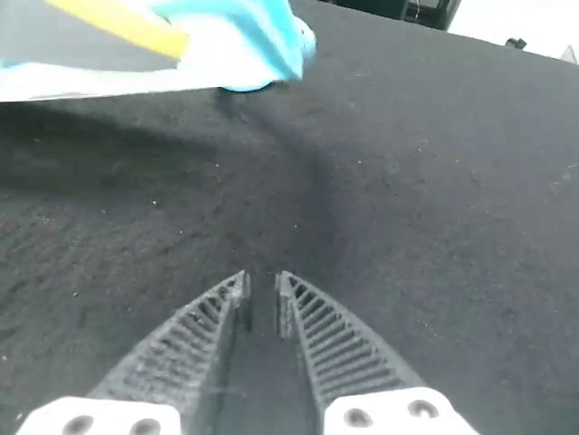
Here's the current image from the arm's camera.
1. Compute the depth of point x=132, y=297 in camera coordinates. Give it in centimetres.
Around 19.2 cm.
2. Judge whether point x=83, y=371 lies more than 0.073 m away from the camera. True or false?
True.
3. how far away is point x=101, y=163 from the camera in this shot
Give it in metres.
Around 0.238 m.
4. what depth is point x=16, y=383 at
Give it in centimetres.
Around 16.5 cm.
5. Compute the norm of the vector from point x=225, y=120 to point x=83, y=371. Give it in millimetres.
Around 167 mm.
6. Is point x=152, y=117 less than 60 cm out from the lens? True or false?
True.
